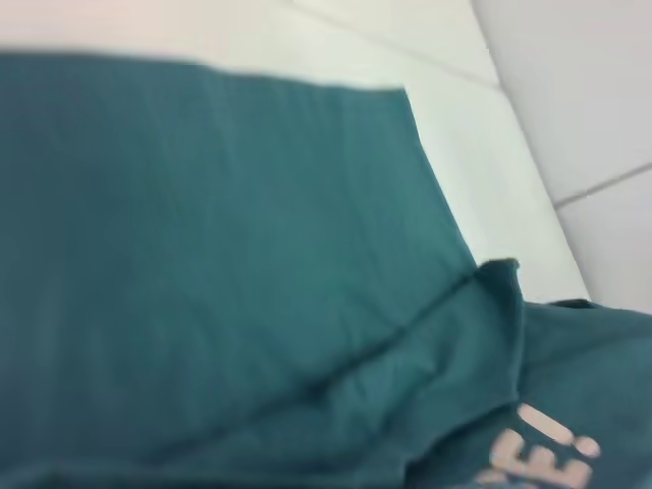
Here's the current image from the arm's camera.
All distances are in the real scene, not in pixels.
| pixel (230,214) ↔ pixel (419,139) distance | 30 cm |
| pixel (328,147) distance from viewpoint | 49 cm |
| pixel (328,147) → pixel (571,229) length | 49 cm |
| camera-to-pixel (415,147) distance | 60 cm |
